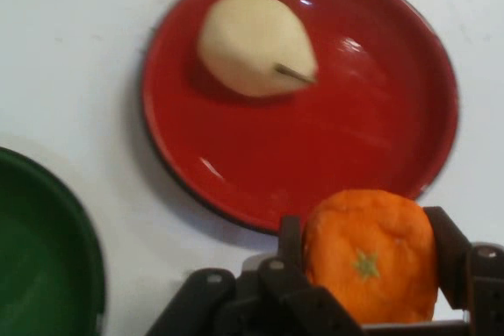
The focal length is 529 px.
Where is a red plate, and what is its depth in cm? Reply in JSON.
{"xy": [370, 133], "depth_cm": 42.5}
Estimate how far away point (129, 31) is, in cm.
43.7
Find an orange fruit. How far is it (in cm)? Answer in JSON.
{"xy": [370, 255], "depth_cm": 15.7}
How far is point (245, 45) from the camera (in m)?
0.378
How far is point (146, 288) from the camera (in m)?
0.360
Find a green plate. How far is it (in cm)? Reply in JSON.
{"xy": [38, 237], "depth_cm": 35.8}
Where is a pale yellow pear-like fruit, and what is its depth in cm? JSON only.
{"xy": [253, 44], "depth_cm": 37.8}
